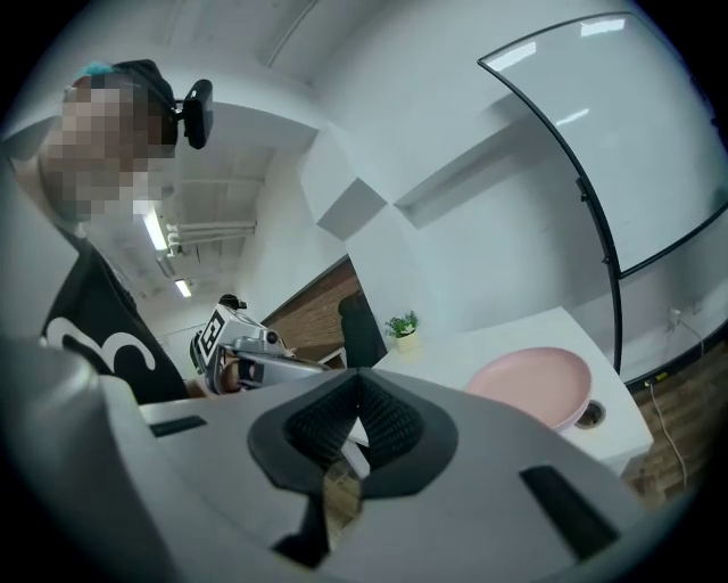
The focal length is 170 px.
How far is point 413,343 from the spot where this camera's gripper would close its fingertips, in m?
0.750

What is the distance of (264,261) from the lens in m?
2.329

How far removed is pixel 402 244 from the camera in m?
0.839

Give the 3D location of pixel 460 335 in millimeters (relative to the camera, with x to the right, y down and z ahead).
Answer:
(438, 222, 710)

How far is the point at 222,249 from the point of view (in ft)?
9.453

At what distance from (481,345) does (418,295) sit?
37.9 cm

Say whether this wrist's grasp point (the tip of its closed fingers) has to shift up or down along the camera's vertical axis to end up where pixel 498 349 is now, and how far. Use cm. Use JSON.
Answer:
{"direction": "down", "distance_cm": 15.1}

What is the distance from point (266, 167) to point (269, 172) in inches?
3.42

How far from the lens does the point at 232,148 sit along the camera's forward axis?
1.331m

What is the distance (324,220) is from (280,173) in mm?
1306

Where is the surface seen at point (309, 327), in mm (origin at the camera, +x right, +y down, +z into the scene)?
(-677, 515, 2087)

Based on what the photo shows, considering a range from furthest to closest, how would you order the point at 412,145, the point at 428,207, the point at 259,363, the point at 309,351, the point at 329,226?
the point at 309,351, the point at 329,226, the point at 428,207, the point at 412,145, the point at 259,363

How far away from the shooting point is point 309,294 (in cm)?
190.9

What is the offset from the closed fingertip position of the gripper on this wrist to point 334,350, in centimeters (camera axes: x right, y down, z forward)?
(-26.7, 55.2, 146.6)

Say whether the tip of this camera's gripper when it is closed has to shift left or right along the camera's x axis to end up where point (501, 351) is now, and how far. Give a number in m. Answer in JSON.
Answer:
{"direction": "right", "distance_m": 0.443}

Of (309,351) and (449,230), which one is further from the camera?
(309,351)

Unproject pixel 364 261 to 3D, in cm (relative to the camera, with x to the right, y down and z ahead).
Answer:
(0.5, -15.1, 102.8)

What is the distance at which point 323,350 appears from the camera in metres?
1.692

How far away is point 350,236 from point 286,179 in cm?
122.2

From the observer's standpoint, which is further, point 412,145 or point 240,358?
point 412,145

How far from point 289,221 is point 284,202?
246 mm

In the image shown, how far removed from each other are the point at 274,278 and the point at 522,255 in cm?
248.4

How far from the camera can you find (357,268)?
1.080 m

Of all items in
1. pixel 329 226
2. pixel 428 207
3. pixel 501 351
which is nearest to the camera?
pixel 501 351

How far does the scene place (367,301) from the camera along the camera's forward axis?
3.559 feet

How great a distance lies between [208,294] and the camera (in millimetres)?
3884

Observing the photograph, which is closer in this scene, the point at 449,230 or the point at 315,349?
the point at 449,230
